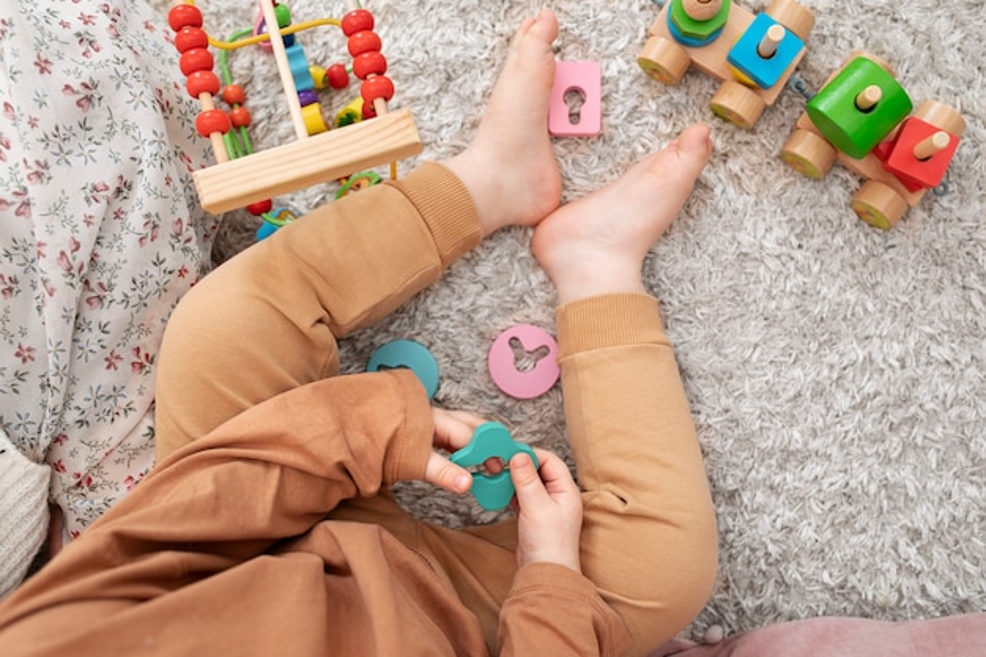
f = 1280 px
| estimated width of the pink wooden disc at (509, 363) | 4 cm. |
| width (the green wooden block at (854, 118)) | 4 cm. |
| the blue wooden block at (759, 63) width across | 4 cm. |
